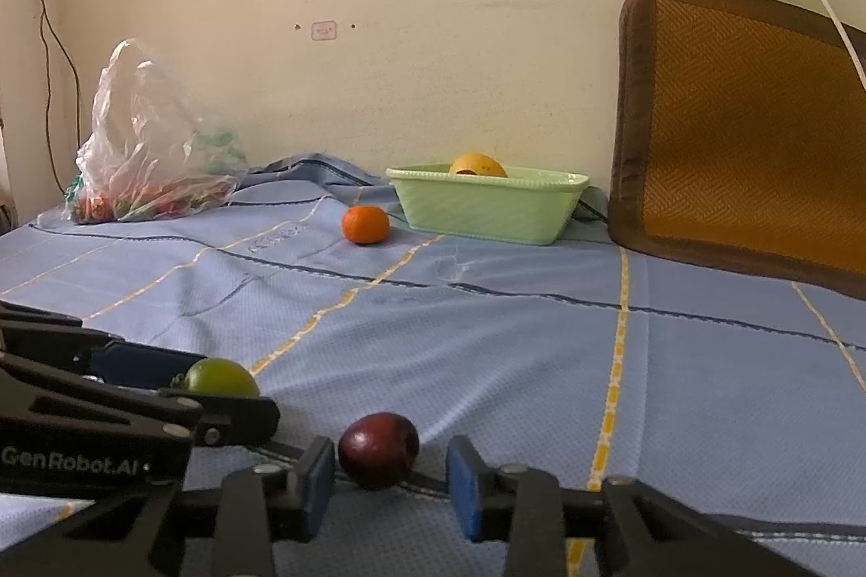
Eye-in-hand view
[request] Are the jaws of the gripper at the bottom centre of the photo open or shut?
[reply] Open
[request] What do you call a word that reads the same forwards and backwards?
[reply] A palindrome
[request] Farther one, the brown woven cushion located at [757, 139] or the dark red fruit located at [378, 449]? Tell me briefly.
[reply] I think the brown woven cushion.
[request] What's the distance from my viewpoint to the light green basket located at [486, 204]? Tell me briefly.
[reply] 37.9 centimetres, roughly.
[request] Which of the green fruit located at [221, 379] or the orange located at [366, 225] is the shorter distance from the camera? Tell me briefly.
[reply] That would be the green fruit.
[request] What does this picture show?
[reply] Black robotic grippers reach over a blue cloth with pieces of fruit on it, while a basin, a plastic bag and a brown woven object sit near the wall behind.
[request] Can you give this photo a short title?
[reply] Robot grippers and fruit on cloth
